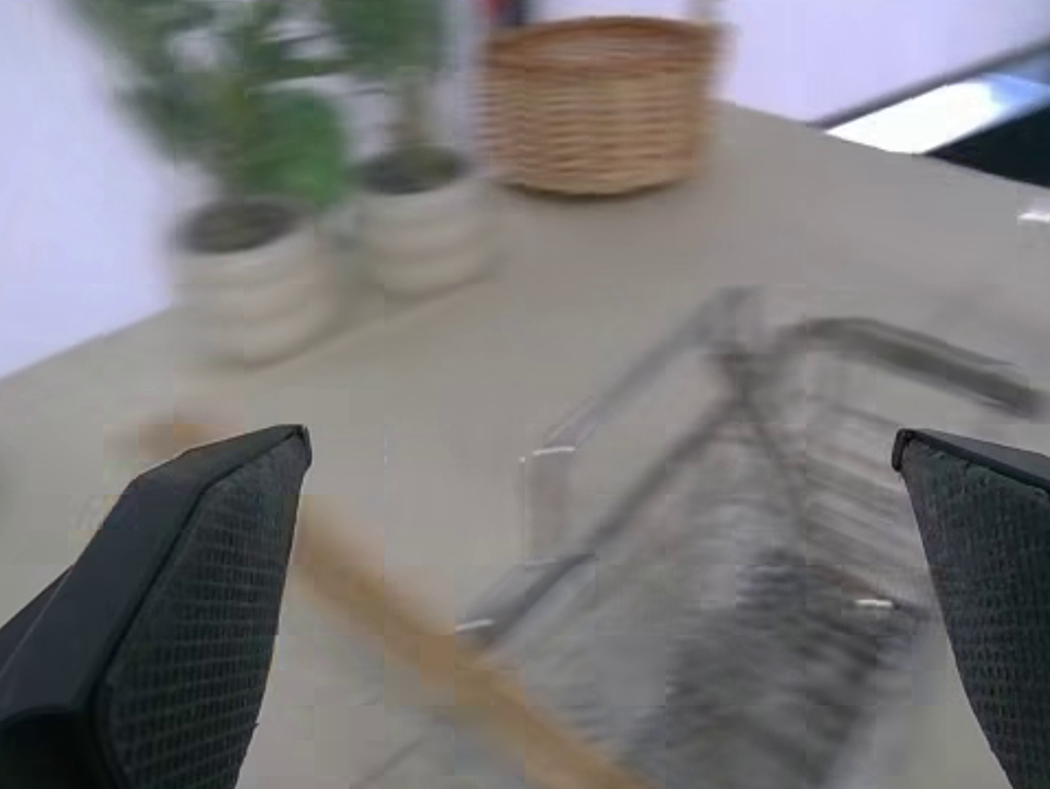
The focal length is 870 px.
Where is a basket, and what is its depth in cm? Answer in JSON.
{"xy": [605, 137], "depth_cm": 67.8}
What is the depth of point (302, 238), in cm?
53.3
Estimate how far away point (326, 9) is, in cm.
49.5
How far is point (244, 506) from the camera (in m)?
0.084
